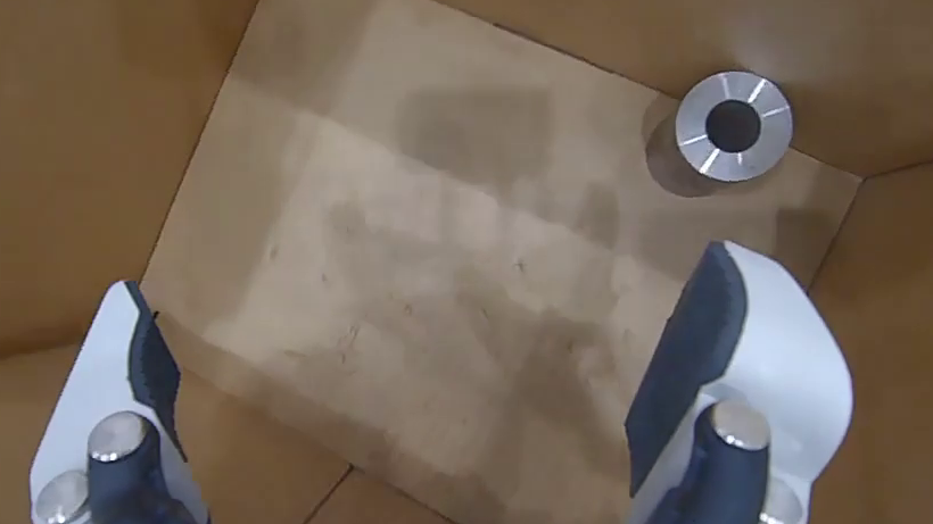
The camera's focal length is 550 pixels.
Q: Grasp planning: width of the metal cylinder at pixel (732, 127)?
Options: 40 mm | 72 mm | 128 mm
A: 40 mm
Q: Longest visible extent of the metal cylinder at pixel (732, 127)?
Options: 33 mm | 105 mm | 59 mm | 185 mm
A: 59 mm
